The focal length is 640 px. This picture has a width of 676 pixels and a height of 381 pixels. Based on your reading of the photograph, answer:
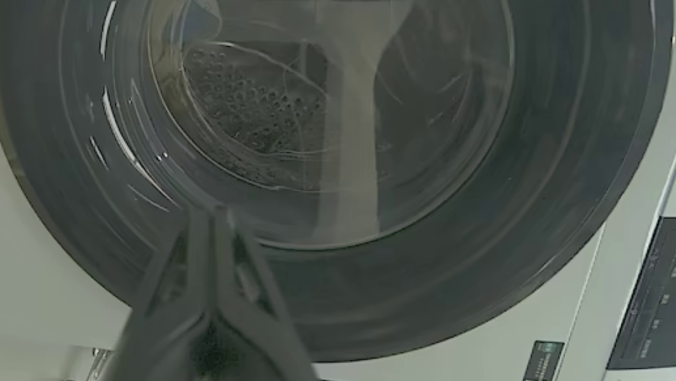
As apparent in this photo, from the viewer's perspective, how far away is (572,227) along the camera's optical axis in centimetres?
49.6

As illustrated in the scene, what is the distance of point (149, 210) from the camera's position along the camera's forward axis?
0.511 meters

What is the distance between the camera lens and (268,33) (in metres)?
0.489

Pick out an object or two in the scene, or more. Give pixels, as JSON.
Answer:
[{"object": "door ring", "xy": [547, 3]}]

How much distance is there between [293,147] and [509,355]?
0.802 ft

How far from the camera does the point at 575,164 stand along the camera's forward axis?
479 millimetres

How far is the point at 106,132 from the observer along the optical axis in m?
0.482

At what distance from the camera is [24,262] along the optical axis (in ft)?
1.763

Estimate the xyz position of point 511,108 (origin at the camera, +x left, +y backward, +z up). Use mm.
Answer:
(-122, -491, 60)

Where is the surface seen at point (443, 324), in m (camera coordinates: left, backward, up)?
(-0.079, -0.539, -0.103)

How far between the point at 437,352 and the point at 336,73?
0.249 metres

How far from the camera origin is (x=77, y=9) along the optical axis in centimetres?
42.6

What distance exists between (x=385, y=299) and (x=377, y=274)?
2.0 cm

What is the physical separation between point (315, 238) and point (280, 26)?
18.2cm

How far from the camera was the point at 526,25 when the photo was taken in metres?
0.463
